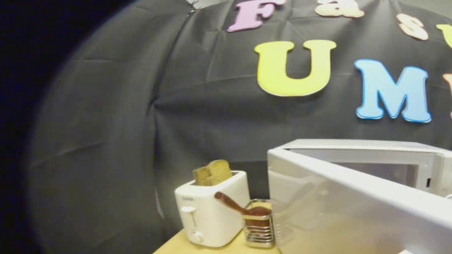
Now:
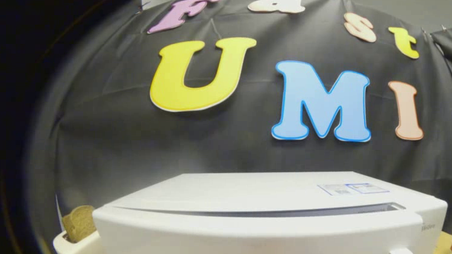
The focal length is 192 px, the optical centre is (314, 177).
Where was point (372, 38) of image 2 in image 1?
[425, 36]
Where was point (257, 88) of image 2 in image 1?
[341, 80]
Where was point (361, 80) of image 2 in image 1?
[421, 73]
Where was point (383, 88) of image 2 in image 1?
[439, 80]
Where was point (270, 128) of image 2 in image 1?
[355, 110]
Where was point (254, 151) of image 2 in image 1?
[345, 127]
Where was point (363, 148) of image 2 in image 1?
[425, 127]
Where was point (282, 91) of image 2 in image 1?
[361, 83]
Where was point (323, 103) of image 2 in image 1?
[393, 92]
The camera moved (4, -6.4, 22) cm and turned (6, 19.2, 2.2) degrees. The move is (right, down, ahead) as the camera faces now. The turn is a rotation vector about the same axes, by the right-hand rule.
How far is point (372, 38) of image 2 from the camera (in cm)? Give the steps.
Match in image 1: (425, 36)
Lens distortion: too large to triangulate
Depth by eye ≈ 69.3 cm
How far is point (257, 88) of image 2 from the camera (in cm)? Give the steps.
Match in image 1: (341, 80)
Lens distortion: too large to triangulate
Depth by eye ≈ 52.8 cm
